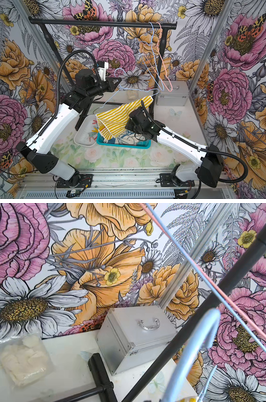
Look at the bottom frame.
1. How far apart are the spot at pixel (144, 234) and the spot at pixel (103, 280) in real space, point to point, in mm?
186 millimetres
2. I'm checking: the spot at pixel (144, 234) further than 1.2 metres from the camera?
nope
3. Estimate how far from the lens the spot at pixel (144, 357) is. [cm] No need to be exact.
64 centimetres
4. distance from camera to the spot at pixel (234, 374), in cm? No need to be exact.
62 centimetres
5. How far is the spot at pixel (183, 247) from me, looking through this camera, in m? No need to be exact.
0.69 metres
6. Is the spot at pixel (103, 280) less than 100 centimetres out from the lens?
yep
